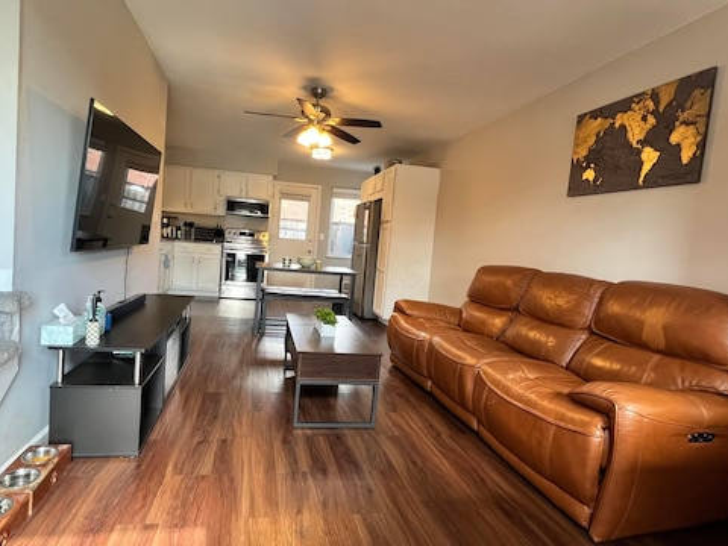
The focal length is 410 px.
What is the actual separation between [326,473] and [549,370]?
142cm

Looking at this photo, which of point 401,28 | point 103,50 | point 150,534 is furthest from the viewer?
point 401,28

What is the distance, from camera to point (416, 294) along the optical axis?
220 inches

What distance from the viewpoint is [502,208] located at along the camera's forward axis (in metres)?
4.25

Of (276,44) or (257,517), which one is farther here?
(276,44)

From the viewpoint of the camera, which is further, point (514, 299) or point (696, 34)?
point (514, 299)

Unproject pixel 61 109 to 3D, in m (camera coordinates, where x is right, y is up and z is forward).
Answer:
(-1.49, 0.80, 1.86)

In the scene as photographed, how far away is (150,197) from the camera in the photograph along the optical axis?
3.00 m

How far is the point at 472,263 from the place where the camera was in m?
4.72

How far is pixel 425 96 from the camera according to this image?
3902 millimetres

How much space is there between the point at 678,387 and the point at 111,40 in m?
3.59

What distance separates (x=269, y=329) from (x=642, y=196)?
371 cm

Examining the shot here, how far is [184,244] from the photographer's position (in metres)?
6.49

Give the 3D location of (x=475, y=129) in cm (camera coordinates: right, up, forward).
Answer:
(126, 166, 486)

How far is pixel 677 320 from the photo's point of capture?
217cm

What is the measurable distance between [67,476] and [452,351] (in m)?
2.21

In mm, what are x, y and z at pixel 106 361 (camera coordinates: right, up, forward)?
(-1535, -529, 2279)

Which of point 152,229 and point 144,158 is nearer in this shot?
point 144,158

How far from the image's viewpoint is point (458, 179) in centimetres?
514

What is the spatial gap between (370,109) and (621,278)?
2.80 m

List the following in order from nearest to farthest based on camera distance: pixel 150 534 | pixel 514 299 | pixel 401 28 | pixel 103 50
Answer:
pixel 150 534
pixel 103 50
pixel 401 28
pixel 514 299

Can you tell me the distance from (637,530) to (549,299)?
5.02 ft

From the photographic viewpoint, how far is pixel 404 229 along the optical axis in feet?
17.9
